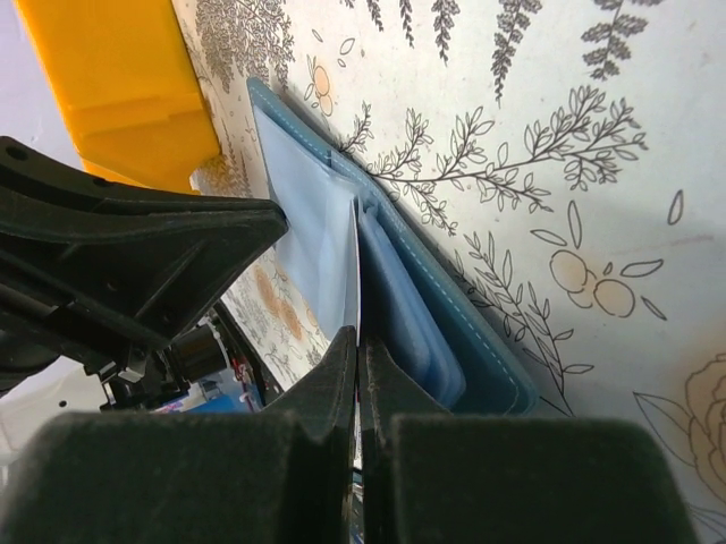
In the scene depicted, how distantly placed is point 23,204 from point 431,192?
0.505ft

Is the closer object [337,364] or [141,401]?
[337,364]

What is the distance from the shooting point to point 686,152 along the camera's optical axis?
68 mm

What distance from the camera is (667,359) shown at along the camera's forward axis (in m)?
0.082

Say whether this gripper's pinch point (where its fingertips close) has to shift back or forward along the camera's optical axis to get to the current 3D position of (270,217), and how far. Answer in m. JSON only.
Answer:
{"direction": "forward", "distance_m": 0.058}

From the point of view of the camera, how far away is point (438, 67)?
105 mm

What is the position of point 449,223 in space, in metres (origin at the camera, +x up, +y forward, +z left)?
(0.014, 0.122, -0.024)

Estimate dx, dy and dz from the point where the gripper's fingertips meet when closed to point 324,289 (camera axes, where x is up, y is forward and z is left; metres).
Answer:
(0.014, 0.049, 0.016)

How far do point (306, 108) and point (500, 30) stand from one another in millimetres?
96

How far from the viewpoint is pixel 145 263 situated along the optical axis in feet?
0.645

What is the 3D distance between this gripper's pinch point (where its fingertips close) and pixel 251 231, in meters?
0.087

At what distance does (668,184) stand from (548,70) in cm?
3.0

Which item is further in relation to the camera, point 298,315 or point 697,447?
point 298,315

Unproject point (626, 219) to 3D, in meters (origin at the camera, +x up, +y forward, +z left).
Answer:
(0.010, 0.079, -0.047)

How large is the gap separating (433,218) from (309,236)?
0.081 metres

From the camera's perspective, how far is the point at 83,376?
0.450m

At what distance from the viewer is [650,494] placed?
0.030 metres

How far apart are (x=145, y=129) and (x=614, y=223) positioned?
0.259m

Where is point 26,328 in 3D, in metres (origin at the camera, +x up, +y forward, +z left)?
(-0.021, 0.175, 0.134)

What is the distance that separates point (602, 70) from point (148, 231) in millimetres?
172

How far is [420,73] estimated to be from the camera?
11.0 cm

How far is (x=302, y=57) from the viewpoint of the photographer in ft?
0.514

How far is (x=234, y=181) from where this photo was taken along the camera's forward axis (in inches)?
11.37

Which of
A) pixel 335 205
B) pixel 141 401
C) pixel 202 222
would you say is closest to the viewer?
pixel 335 205

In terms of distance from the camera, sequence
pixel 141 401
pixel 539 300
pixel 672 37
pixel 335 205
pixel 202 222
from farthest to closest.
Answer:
pixel 141 401 > pixel 202 222 > pixel 335 205 > pixel 539 300 > pixel 672 37

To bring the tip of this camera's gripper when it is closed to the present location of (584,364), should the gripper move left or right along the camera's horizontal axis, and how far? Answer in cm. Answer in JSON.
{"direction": "right", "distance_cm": 5.1}
